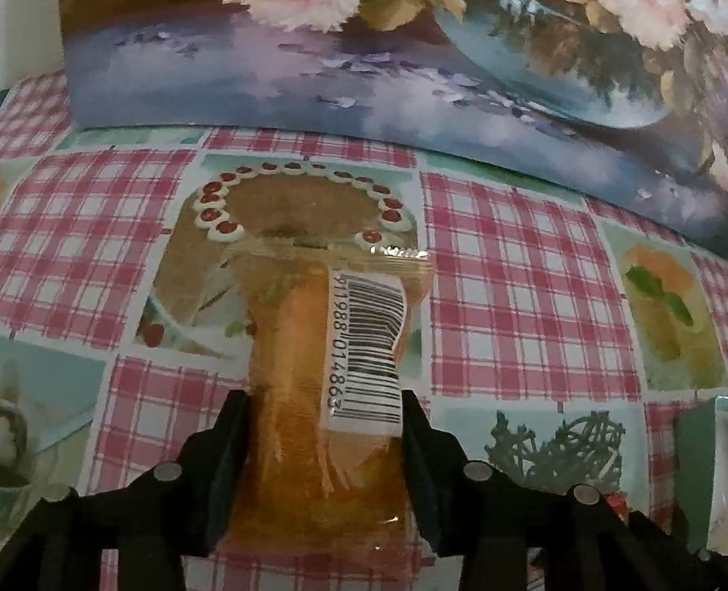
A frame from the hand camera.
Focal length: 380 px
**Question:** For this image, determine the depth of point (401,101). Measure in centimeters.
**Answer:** Maybe 18.9 centimeters.

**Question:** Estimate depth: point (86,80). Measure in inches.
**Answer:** Its depth is about 6.4 inches.

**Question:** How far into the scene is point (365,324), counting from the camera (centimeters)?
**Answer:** 10.7 centimeters.

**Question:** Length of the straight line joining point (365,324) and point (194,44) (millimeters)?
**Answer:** About 181 millimeters apart.

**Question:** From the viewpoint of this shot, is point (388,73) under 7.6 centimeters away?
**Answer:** no

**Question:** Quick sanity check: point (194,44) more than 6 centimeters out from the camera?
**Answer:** yes

